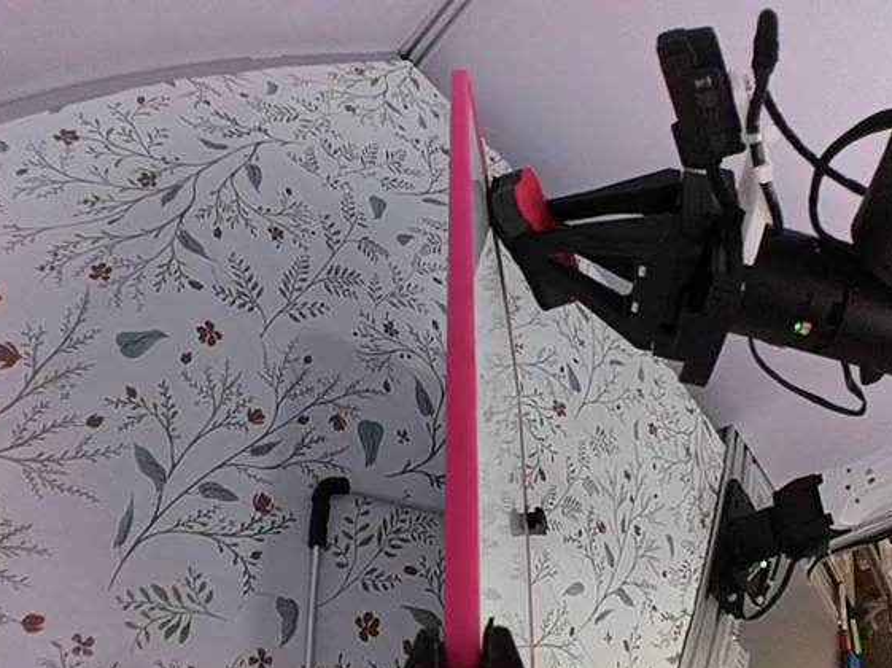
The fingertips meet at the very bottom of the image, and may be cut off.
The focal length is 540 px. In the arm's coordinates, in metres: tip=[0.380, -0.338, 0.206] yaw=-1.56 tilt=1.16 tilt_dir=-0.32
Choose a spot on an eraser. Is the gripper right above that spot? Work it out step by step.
Eraser: pixel (517, 205)
Where the gripper would land: (217, 662)
Gap right in the picture ≈ 0.046 m
Gap up in the picture ≈ 0.185 m
Picture right, in the arm's axes = (cos(yaw), sin(yaw)) = (cos(-1.56), sin(-1.56)) = (0.011, -1.000)
Picture up, in the arm's axes = (-sin(yaw), cos(yaw)) = (1.000, 0.011)
Move = gap right × picture right + gap up × picture up = 0.046 × (0.011, -1.000) + 0.185 × (1.000, 0.011) = (0.186, -0.044) m
Target = tip + move = (0.380, -0.338) + (0.186, -0.044) = (0.566, -0.382) m
Length of the move = √(0.186² + (-0.044)²) = 0.191 m
Lined up (within 0.02 m)? 0.191 ≥ 0.02, so no
